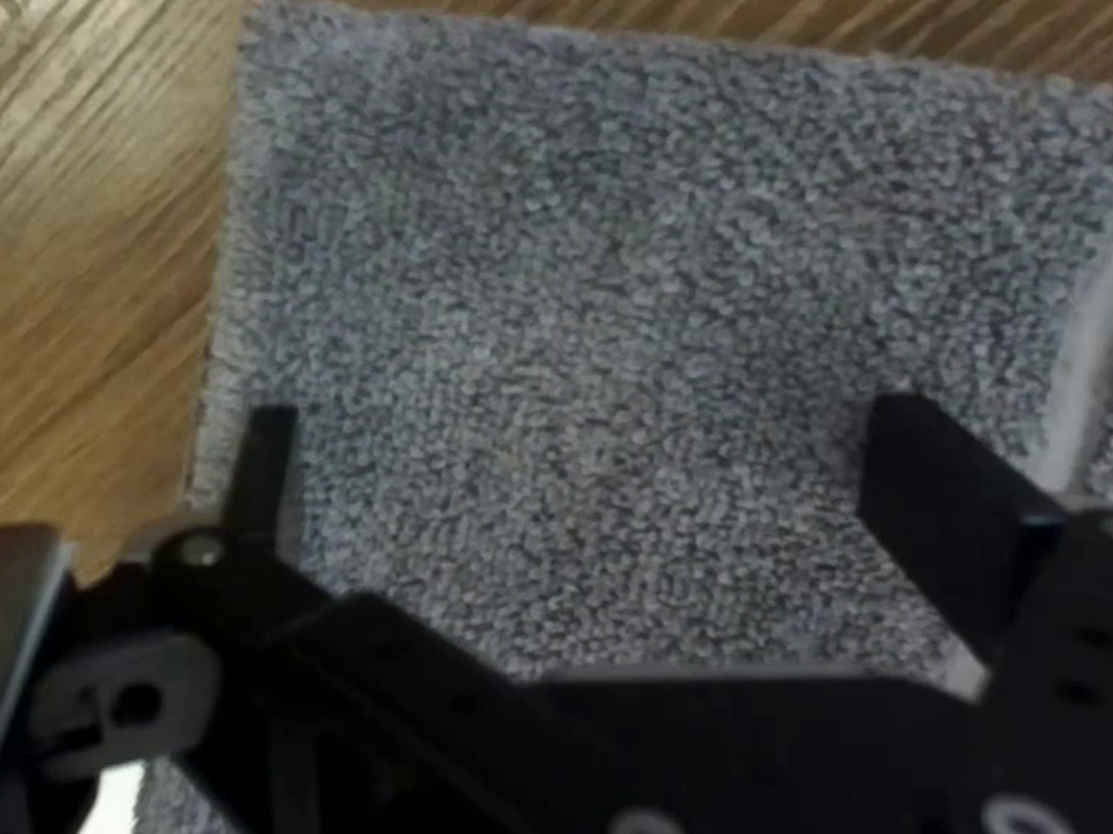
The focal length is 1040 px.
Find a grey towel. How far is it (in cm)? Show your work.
Location: (604, 249)
Edge pixels: (215, 319), (1093, 405)
Size in pixels = √((1093 − 215)² + (405 − 319)²) = 882 px
Physical size ≈ 13.9 cm
Distance from the camera = focal length × physical size ÷ size in pixels = 1040 × 13.9 ÷ 882 = 16.4 cm
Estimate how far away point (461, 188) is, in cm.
16.6
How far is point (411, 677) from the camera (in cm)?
8.6
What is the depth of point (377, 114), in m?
0.167
